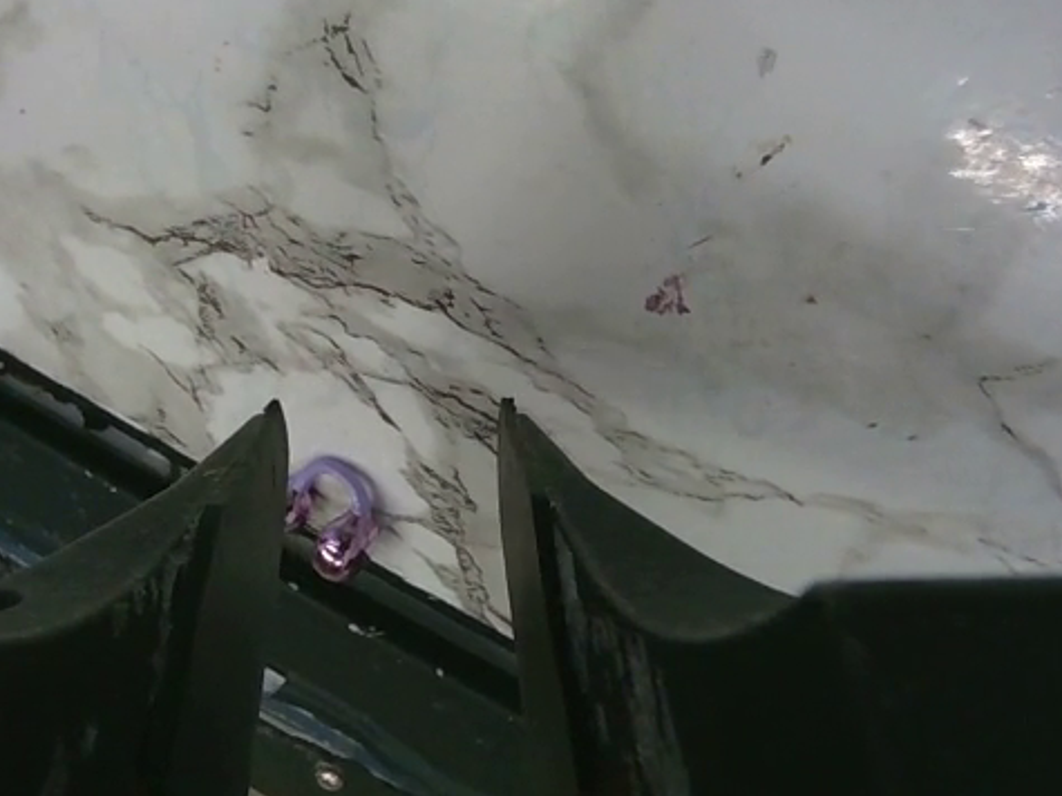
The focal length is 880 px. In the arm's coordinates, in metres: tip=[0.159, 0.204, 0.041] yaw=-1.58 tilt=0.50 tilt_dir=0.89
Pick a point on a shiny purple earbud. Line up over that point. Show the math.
Shiny purple earbud: pixel (343, 542)
Going straight down, the gripper lands at: (458, 337)
Error right in the picture ≈ -0.028 m
Error up in the picture ≈ -0.067 m
Picture right, in the arm's axes = (cos(yaw), sin(yaw)) = (cos(-1.58), sin(-1.58)) = (-0.009, -1.000)
Picture up, in the arm's axes = (-sin(yaw), cos(yaw)) = (1.000, -0.009)
Move = error right · picture right + error up · picture up = -0.028 · (-0.009, -1.000) + (-0.067) · (1.000, -0.009) = (-0.067, 0.029) m
Target = tip + move = (0.159, 0.204) + (-0.067, 0.029) = (0.092, 0.233) m
Length of the move = √((-0.067)² + 0.029²) = 0.073 m
Lined up before moving (within 0.02 m)? 0.073 ≥ 0.02, so no
